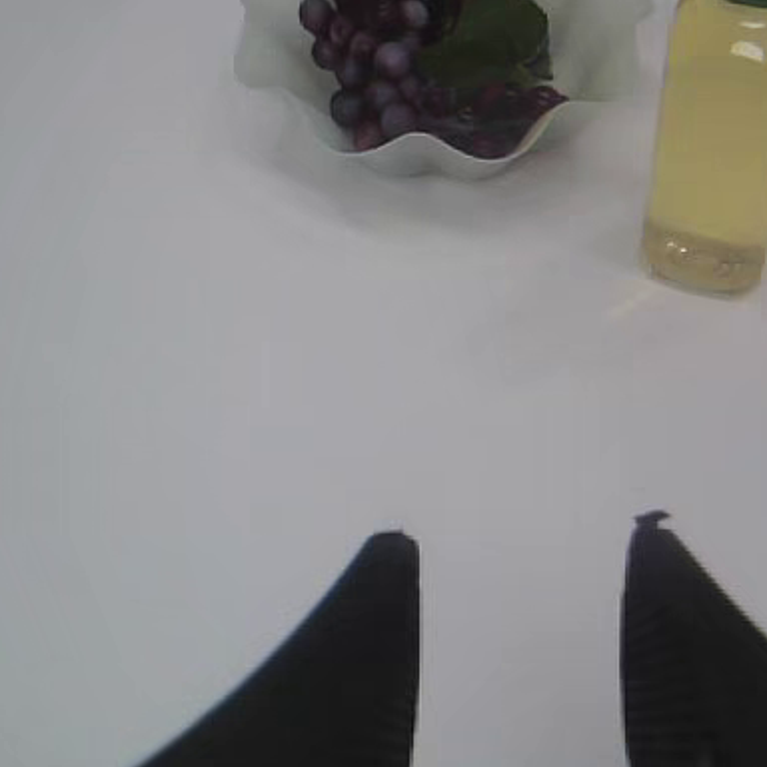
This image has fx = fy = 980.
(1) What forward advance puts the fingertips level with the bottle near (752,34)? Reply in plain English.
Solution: To be level with the bottle near (752,34), the gripper must still advance 27.5 cm.
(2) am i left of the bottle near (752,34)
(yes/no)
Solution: Yes.
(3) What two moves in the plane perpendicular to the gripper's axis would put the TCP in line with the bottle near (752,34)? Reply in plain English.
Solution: The in-plane displacement from the gripper axis to the bottle near (752,34) amounts to 8.7 cm right and 4.9 cm up.
